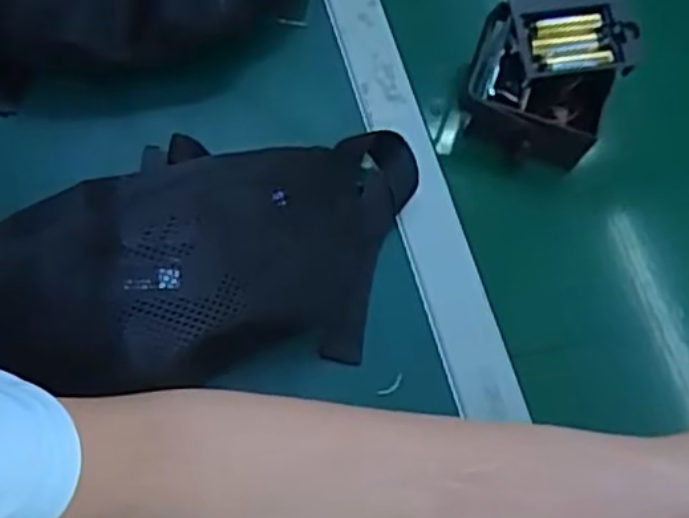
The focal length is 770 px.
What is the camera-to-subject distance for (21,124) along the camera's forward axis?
0.53 meters

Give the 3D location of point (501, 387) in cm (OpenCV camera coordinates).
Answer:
(9.6, 8.2, 50.9)

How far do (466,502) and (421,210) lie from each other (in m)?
0.22

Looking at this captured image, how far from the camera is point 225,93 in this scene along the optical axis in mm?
546

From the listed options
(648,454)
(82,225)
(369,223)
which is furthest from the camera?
(369,223)

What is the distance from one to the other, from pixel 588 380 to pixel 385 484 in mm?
242

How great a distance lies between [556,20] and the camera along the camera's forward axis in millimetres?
575

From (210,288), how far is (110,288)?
0.178 feet

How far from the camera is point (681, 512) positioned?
1.164 feet

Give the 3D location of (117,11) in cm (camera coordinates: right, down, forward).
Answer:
(-15.6, -16.9, 51.6)

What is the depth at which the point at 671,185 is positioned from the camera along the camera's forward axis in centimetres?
77.1

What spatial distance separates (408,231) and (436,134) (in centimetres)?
9.7

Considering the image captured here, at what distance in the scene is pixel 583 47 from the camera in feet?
1.88

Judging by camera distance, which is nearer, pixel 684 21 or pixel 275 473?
pixel 275 473

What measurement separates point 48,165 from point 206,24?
15.0 cm

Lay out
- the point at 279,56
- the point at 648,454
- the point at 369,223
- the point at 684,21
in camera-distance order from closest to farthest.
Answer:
the point at 648,454 → the point at 369,223 → the point at 279,56 → the point at 684,21

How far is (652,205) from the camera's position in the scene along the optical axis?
782 millimetres

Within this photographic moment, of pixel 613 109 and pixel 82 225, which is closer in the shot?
pixel 82 225

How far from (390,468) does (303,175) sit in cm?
20.9

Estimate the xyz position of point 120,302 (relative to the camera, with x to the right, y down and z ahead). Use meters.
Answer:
(-0.120, 0.023, 0.396)

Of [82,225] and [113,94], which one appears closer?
[82,225]

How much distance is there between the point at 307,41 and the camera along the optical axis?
0.59 m

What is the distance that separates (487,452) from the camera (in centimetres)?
36.6
